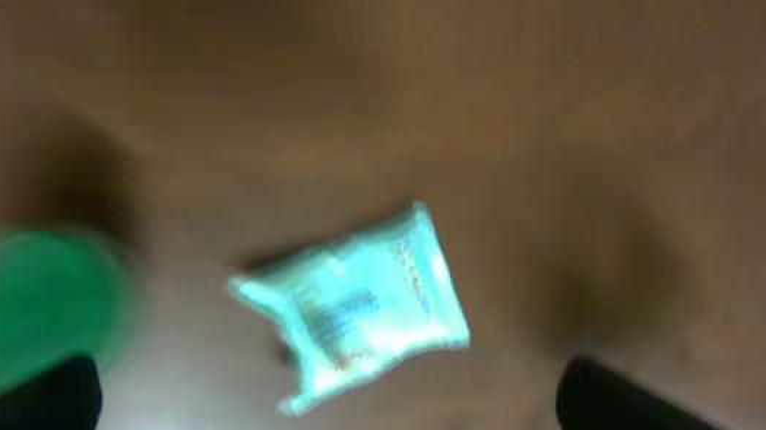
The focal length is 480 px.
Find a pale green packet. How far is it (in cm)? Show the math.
Location: (358, 300)
Opposite edges: (284, 340), (448, 272)
Span in pixels = √((448 - 284)² + (340 - 272)²) = 178 px
Actual span ≈ 11.6 cm
Distance from the camera = focal length × actual span / span in pixels = 480 × 11.6 / 178 = 31.3 cm
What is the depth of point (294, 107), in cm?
28.9
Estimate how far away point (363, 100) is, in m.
0.303
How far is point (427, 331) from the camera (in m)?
0.314
